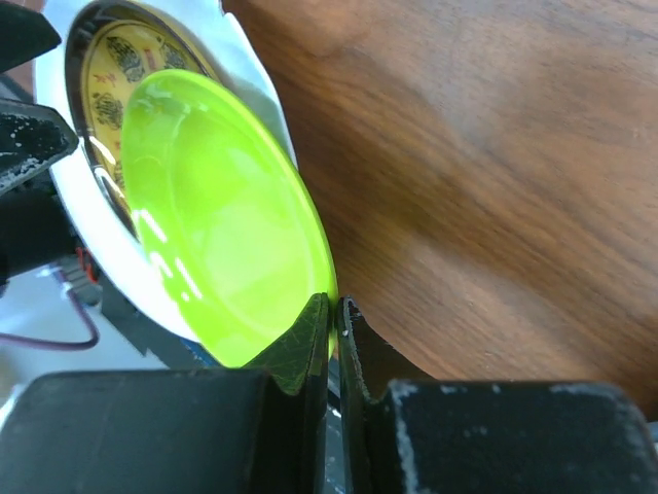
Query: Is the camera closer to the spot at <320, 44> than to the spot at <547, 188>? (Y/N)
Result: N
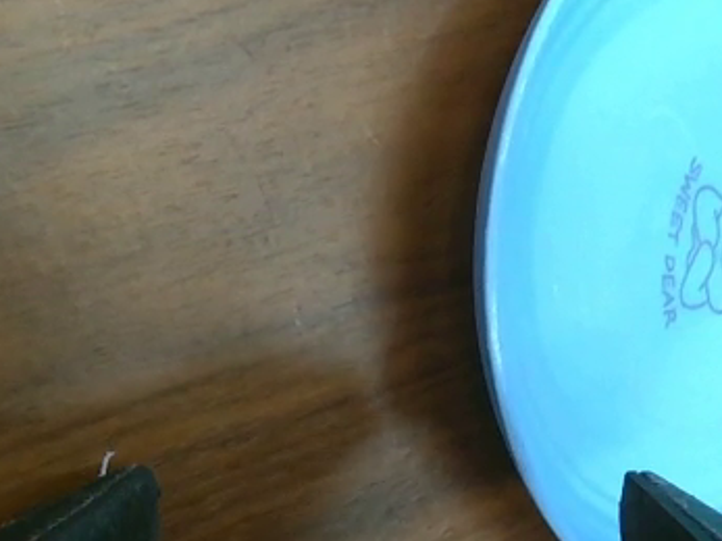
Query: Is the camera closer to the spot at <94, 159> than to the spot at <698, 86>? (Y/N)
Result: Y
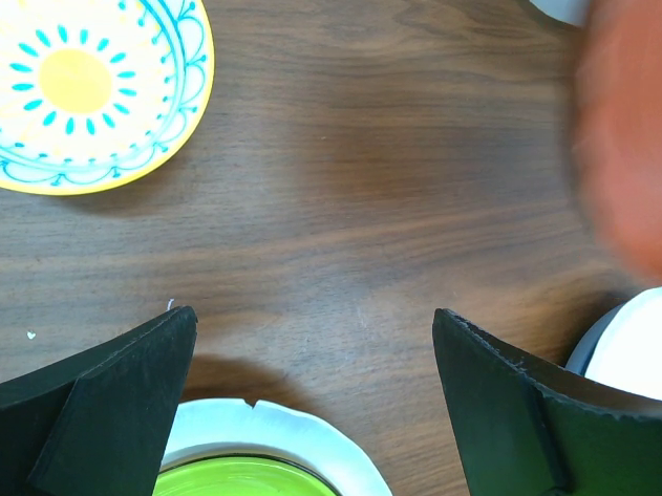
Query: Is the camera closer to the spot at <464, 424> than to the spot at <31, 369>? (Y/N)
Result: Y
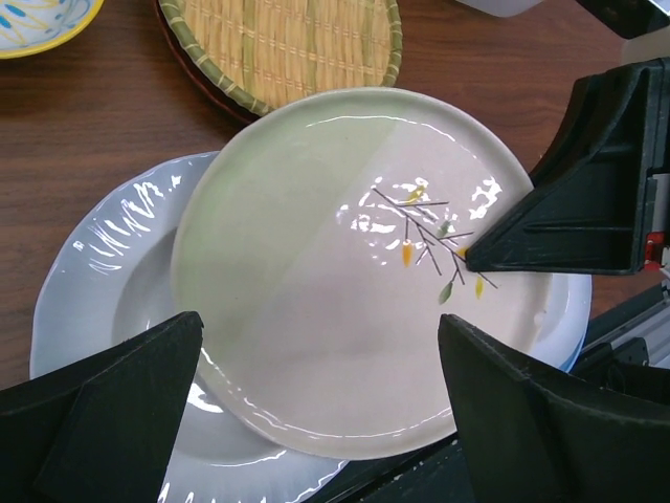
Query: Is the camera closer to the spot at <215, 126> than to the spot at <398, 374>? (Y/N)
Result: N
